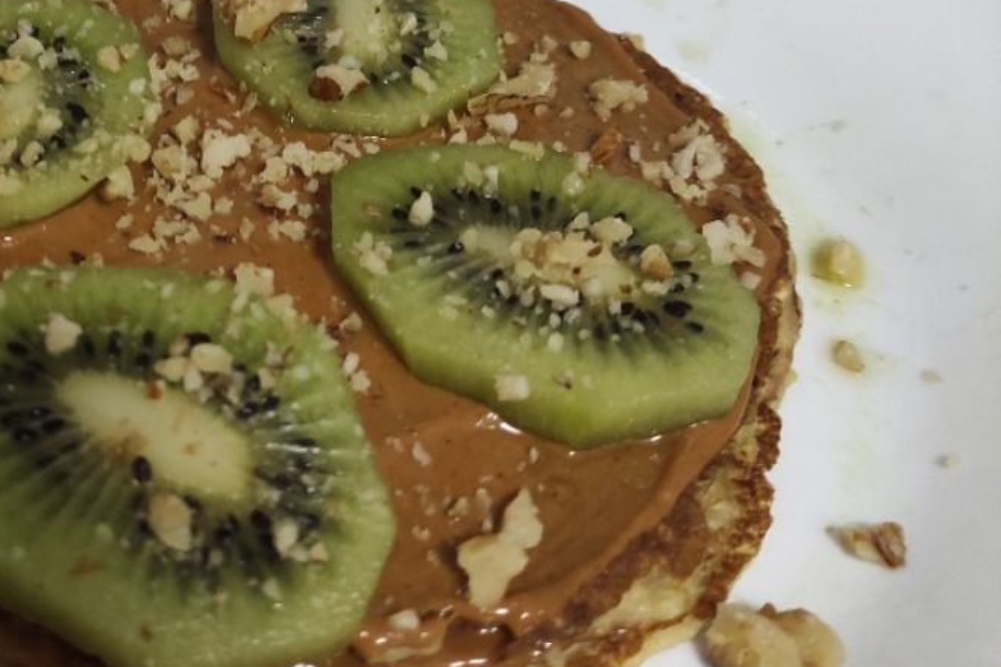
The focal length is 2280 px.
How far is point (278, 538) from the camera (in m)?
0.21
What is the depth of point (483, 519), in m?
0.22
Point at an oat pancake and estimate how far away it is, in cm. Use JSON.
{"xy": [261, 217], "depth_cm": 24.8}
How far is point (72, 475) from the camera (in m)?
0.21
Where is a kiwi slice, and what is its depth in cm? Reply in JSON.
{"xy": [152, 470], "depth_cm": 21.3}
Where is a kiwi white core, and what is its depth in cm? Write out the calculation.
Pixel: (161, 434)
Edge pixels: (61, 381), (249, 481)
Span in the image = sqrt((249 - 61)**2 + (481 - 381)**2) = 213 px
True span ~ 2.0 cm
Depth = focal length * true span / span in the image = 2280 * 2.0 / 213 = 21.4 cm
